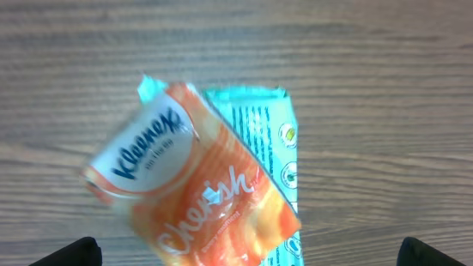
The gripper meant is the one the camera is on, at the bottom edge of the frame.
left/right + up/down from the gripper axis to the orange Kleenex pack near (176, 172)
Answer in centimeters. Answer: The gripper should go 2.3 cm to the left and 2.4 cm up.
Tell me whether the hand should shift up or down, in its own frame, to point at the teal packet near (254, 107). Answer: In the gripper's frame, the vertical direction toward the teal packet near (254, 107) is up.
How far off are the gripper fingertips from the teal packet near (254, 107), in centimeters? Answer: Close to 6.5 cm.
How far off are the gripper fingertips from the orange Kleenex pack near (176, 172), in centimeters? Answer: Close to 3.6 cm.
